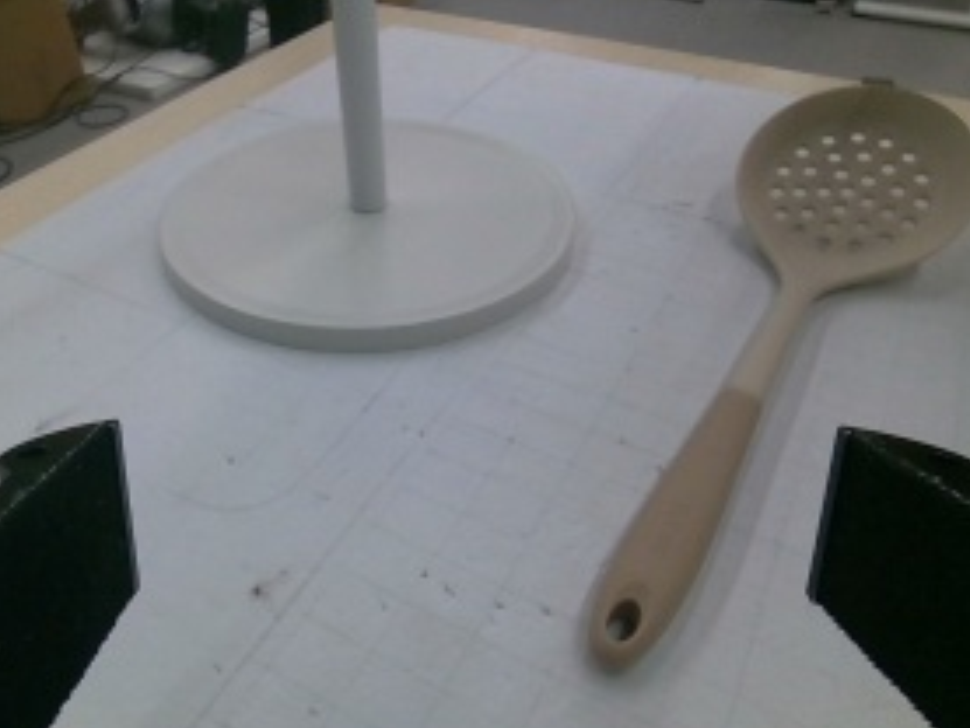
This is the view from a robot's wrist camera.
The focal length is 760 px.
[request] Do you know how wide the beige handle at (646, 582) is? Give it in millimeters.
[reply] 23 mm
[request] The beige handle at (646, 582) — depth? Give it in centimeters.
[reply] 22.3 cm
